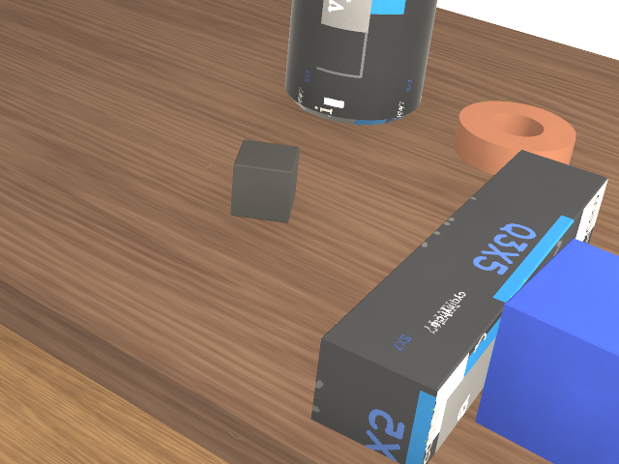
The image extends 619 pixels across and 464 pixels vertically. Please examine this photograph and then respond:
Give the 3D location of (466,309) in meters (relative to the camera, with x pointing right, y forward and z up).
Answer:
(0.060, 0.356, -0.030)

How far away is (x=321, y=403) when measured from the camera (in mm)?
348

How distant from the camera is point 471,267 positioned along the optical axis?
0.382 meters

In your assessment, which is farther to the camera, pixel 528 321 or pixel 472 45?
pixel 472 45

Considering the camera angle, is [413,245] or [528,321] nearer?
[528,321]

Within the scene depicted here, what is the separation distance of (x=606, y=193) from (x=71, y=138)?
1.009 ft

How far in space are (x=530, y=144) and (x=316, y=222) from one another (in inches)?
5.70

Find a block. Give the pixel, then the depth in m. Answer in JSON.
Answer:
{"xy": [264, 181], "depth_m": 0.465}

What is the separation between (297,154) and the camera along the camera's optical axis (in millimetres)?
479

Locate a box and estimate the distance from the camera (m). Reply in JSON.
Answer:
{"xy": [448, 310], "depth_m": 0.355}

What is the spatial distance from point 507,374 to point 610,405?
0.126ft

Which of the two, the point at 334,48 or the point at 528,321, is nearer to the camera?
the point at 528,321

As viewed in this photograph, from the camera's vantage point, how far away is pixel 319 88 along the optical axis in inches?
22.65

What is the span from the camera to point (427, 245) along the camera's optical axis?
1.293ft

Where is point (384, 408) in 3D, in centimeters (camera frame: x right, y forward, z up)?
(2.6, 33.2, -6.2)

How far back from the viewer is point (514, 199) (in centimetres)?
43.6

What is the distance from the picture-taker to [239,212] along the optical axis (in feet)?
1.561

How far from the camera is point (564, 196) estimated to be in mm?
443

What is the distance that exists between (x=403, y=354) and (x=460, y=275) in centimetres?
6.0
